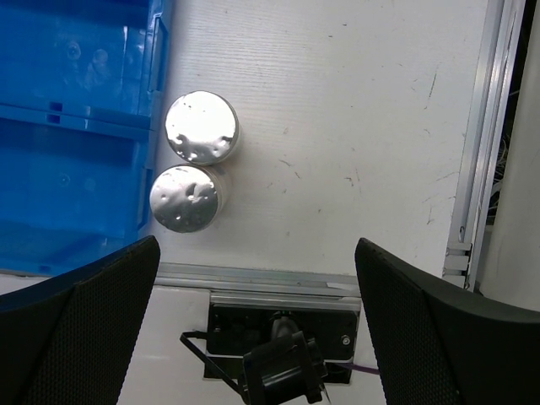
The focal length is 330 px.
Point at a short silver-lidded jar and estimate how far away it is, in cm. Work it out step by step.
Pixel: (201, 121)
Opposite edges: (165, 128), (240, 128)
Size in pixels = 240 - 165 = 75 px
Actual size ≈ 5.8 cm
Distance = focal length · actual size / size in pixels = 330 · 5.8 / 75 = 25.5 cm
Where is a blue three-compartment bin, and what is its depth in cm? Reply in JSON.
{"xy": [83, 63], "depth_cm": 38.4}
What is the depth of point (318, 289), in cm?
44.7
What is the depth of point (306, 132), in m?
0.412
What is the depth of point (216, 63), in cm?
39.4
